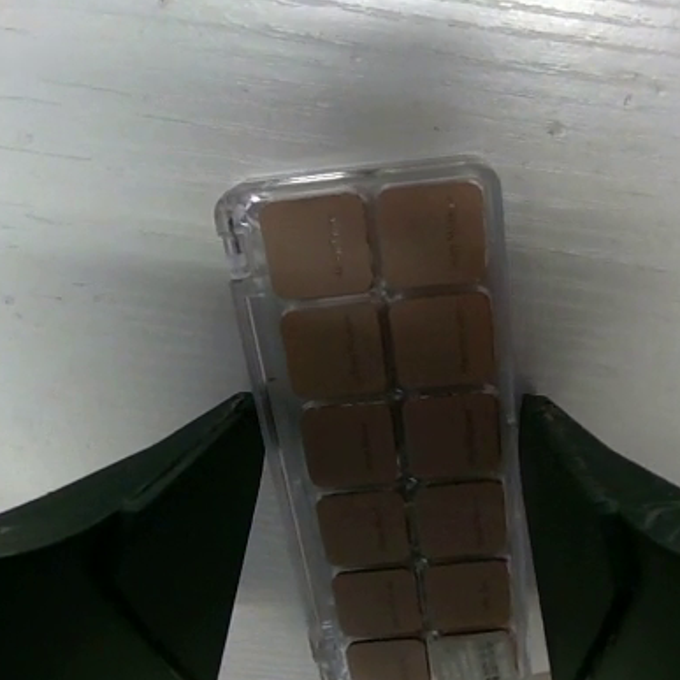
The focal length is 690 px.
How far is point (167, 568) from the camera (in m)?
0.092
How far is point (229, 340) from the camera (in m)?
0.144
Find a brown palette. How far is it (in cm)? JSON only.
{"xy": [378, 431], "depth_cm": 14.0}
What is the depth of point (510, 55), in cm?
12.3
